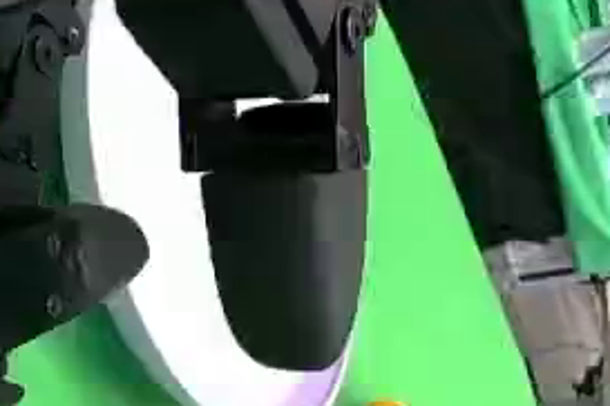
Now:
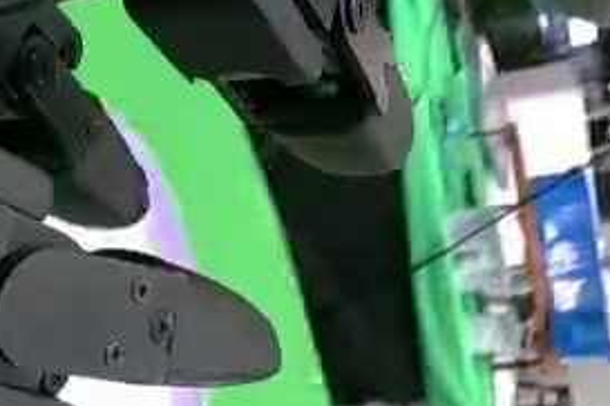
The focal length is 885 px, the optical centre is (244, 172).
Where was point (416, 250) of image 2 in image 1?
[544, 78]
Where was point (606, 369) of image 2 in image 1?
out of view
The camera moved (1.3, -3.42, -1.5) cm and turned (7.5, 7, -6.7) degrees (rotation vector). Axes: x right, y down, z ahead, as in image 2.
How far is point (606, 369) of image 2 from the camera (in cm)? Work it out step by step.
Match in image 1: out of view, so can't triangulate
Depth ≈ 140.0 cm
